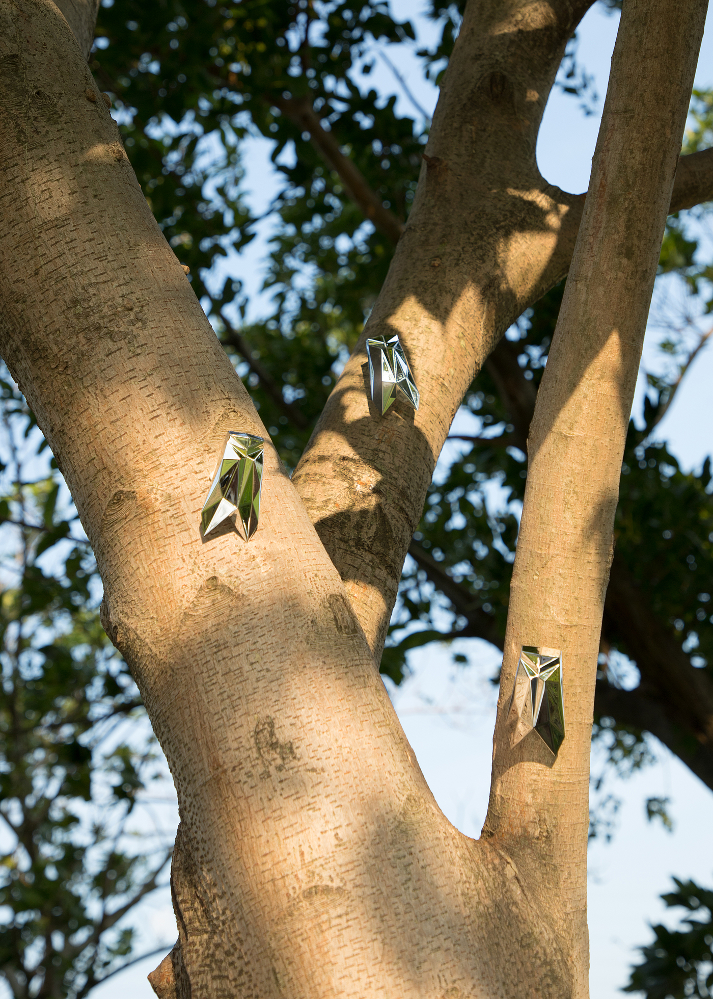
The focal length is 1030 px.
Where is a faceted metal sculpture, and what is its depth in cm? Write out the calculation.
Position in the image: (236, 484)
Endpoints: (203, 535), (249, 434)
Span in the image = sqrt((249 - 203)**2 + (535 - 434)**2) = 111 px
Real span ~ 12.0 cm
Depth = focal length * real span / span in the image = 1030 * 12.0 / 111 = 111.4 cm
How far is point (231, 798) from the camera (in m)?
1.03
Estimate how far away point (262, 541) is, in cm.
110.8
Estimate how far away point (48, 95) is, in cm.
122.8
